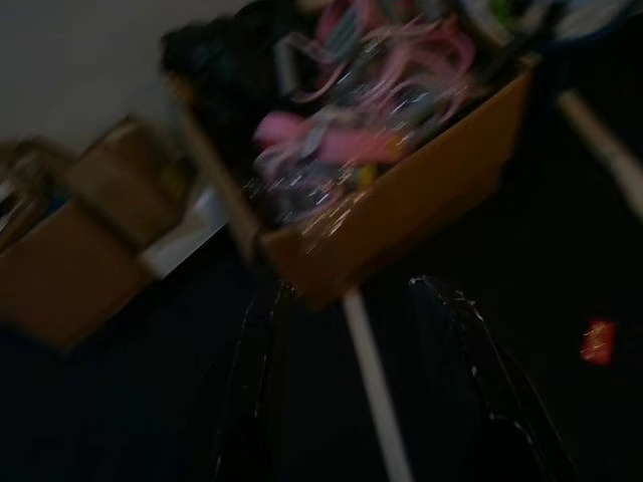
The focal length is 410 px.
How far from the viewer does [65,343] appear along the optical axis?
2.851 ft

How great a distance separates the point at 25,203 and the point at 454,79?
0.761 meters

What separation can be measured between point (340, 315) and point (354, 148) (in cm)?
39.8

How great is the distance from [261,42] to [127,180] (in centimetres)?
34.8

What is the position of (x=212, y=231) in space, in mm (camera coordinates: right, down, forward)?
(-231, -16, 847)

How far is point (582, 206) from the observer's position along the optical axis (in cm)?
82.1

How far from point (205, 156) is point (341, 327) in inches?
16.35

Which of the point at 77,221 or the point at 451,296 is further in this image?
the point at 77,221

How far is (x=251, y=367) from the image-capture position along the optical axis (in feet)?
0.237

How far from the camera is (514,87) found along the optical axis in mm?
627

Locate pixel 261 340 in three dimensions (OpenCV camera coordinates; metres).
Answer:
(-0.012, 0.019, 0.078)

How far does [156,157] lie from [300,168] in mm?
396

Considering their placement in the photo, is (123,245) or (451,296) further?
(123,245)

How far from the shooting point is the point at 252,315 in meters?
0.087

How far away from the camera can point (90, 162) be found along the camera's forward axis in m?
0.733

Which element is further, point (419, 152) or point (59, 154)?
point (59, 154)

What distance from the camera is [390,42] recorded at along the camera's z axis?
64.8 centimetres

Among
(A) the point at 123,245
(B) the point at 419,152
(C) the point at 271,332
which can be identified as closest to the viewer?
(C) the point at 271,332

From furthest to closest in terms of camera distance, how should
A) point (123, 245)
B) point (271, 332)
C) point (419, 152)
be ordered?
point (123, 245) → point (419, 152) → point (271, 332)

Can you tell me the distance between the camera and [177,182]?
861mm

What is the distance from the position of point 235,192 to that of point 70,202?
1.159 feet

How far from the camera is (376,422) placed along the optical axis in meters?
0.731

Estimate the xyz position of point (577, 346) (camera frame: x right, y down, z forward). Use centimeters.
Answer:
(43.1, 18.5, 70.6)
